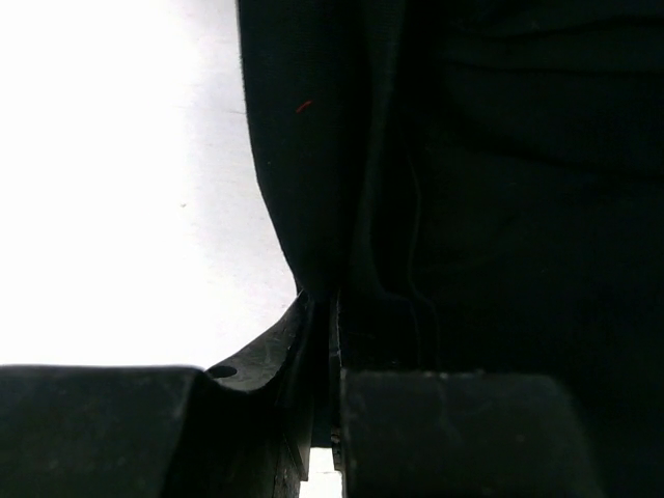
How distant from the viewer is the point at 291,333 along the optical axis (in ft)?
0.326

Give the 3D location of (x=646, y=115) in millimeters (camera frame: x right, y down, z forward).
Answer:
(75, -32, 99)

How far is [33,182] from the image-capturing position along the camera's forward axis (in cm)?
19.9

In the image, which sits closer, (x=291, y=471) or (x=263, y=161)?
(x=291, y=471)

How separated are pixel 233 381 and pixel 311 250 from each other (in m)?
0.087

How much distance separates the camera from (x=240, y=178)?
0.154 meters

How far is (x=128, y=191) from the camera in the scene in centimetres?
17.7

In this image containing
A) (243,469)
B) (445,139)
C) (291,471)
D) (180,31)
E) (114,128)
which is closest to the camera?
(243,469)

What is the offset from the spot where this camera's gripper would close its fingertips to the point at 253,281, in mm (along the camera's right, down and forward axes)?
(-30, -4, 17)

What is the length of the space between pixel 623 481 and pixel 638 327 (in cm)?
5.4

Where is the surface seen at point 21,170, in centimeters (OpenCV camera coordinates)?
(-15.8, -3.8, 20.0)

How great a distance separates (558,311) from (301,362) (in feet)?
0.277

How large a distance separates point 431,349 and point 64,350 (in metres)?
0.212

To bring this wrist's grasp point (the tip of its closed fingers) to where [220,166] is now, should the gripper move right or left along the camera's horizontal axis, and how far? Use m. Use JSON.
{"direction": "left", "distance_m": 0.040}

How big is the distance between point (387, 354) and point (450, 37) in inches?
3.30

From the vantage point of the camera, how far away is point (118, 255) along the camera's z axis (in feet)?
0.630

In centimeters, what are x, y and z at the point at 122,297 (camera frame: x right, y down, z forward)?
(-10.7, 2.5, 20.0)

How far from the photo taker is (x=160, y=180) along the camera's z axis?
169 millimetres

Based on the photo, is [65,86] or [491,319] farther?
[65,86]

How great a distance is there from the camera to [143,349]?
0.206 metres

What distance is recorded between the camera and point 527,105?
0.108 metres

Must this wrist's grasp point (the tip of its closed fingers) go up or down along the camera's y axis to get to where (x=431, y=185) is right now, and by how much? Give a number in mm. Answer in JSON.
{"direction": "up", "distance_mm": 38}

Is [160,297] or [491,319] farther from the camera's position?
[160,297]

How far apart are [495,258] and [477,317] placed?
0.022 metres

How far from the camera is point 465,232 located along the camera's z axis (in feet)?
0.416

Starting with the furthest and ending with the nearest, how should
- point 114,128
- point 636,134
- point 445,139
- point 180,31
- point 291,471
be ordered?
point 114,128, point 180,31, point 445,139, point 636,134, point 291,471

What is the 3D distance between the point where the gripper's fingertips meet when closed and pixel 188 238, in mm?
67
